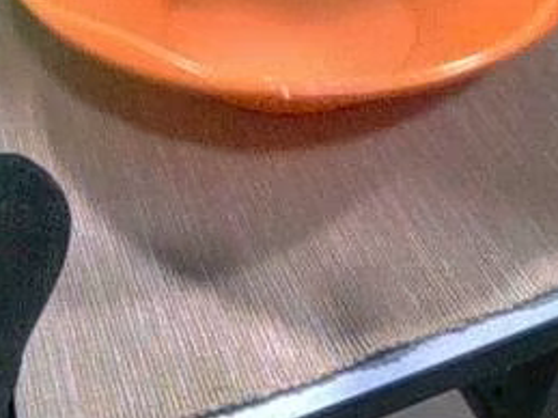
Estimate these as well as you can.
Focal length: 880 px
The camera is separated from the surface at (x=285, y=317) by 23 cm.
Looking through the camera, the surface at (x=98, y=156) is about 27 cm away.
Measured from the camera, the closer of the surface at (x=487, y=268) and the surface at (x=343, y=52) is the surface at (x=487, y=268).
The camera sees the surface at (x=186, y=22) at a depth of 32 cm.
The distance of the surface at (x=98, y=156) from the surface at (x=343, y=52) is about 9 cm.
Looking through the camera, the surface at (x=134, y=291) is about 24 cm away.
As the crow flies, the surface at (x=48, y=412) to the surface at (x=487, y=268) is 12 cm.
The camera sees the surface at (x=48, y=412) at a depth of 22 cm.
